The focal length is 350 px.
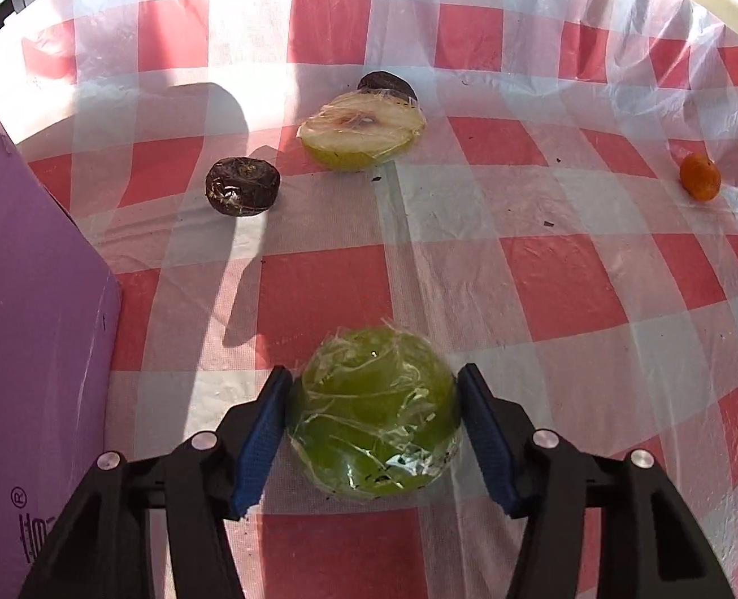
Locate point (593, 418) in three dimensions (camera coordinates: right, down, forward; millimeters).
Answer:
(90, 49, 114)

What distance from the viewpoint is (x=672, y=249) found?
0.156 meters

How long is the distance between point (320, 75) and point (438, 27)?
0.093 m

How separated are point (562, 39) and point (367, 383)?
0.299m

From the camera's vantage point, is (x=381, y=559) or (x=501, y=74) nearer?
(x=381, y=559)

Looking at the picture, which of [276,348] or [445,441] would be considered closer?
[445,441]

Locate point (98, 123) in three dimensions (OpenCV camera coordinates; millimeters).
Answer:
(-203, -127, 176)

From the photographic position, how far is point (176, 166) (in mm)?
194

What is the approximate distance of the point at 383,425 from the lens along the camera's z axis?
90 millimetres

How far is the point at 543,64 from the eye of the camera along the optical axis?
21.1cm

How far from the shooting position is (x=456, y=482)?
0.352 feet

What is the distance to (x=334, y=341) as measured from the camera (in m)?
0.108

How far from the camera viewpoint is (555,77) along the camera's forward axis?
0.218m

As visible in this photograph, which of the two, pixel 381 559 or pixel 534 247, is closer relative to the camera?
pixel 381 559

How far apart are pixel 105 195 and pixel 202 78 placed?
107mm

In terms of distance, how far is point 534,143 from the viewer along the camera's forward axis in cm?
20.0

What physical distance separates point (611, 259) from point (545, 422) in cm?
9.8

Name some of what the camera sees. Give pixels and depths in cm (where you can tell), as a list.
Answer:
- wrapped half pear (361,133): 15.8 cm
- dark fruit (387,84): 19.1 cm
- purple box (11,323)
